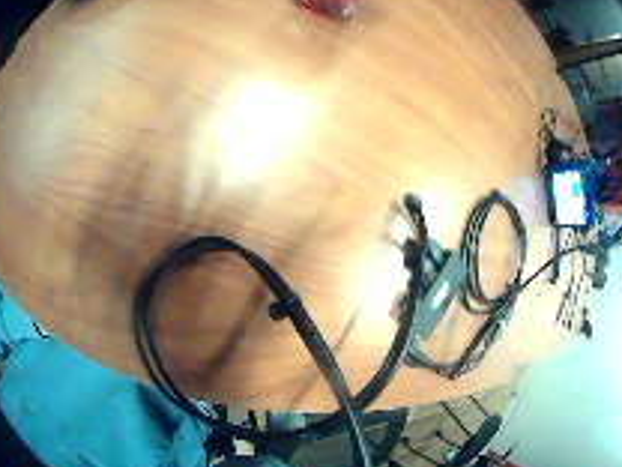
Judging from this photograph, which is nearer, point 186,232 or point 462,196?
point 186,232

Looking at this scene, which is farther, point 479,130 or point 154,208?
point 479,130

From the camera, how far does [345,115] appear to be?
193mm

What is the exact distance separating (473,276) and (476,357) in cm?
14.6

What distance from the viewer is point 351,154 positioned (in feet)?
0.645

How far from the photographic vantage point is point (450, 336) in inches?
9.79

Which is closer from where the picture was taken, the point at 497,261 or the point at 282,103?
the point at 282,103

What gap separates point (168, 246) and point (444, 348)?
0.332 meters

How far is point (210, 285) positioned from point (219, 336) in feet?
0.153

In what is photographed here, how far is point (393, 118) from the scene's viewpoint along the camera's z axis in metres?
0.205

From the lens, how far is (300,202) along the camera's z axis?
18.9cm

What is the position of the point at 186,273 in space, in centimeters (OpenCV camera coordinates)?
(-10.3, 3.2, 17.4)

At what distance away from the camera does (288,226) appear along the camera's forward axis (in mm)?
188

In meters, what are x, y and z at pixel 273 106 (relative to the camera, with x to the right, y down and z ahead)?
(-0.035, -0.108, 0.178)

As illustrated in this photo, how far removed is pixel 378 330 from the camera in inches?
8.36

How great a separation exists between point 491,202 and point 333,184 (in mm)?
219

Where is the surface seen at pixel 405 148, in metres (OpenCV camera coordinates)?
(0.095, -0.089, 0.210)

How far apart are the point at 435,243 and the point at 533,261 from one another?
288 millimetres

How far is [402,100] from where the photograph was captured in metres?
0.207

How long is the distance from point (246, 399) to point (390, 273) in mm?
191

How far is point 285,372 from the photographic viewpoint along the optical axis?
0.196m
